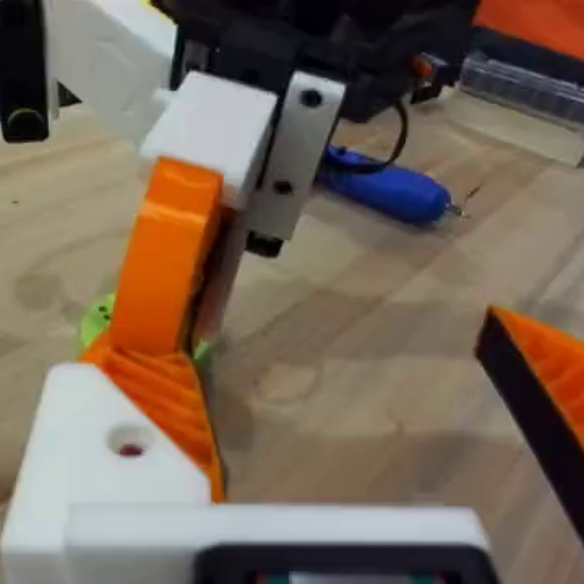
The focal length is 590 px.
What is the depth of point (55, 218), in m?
0.521
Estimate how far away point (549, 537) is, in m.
0.329
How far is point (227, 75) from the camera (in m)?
0.211
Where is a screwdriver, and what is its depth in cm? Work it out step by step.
Pixel: (390, 187)
Opposite edges: (385, 212), (400, 168)
Apparent size = √((400 - 385)² + (212 - 168)²) = 46 px
True size ≈ 4.5 cm
Distance from the camera = focal length × true size / apparent size = 590 × 4.5 / 46 = 57.7 cm
